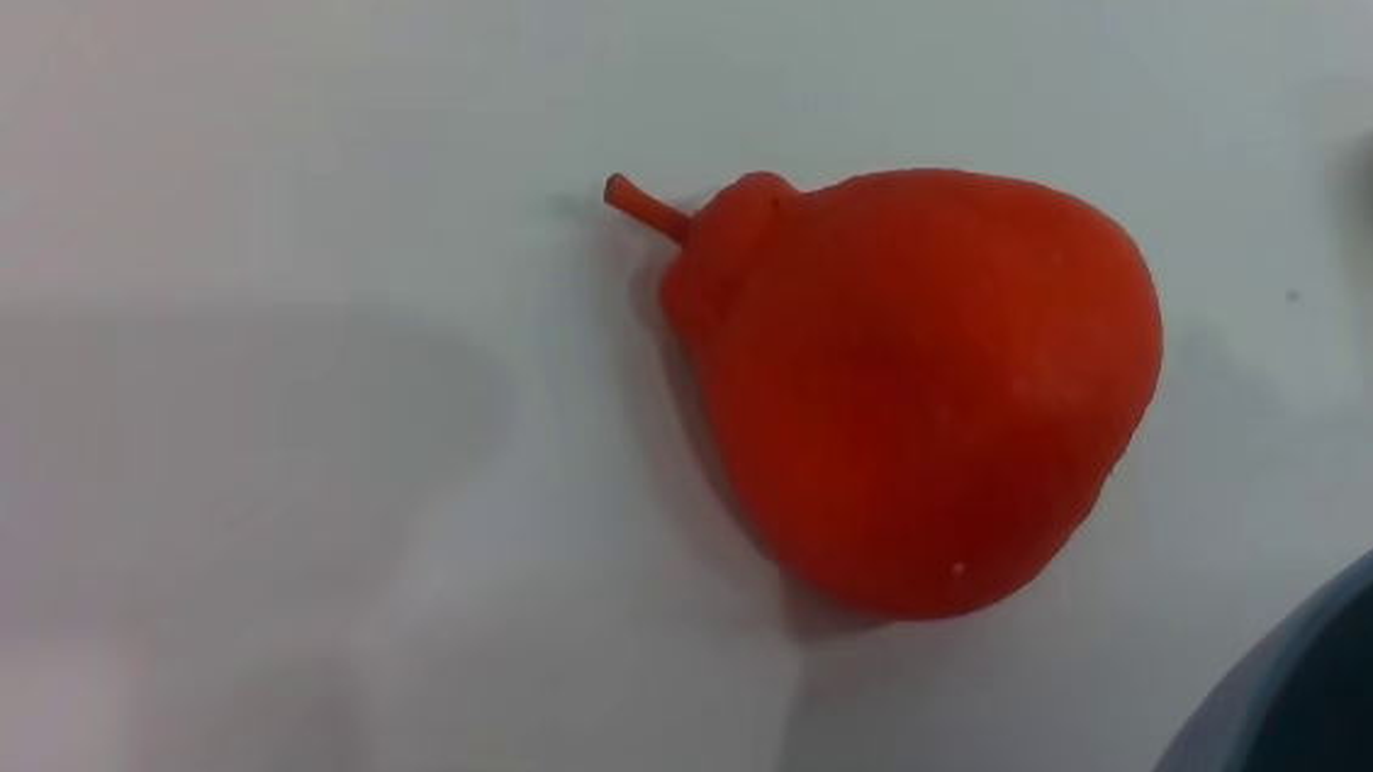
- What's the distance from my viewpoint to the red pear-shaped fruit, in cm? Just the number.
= 23.5
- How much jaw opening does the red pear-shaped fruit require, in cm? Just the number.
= 7.8
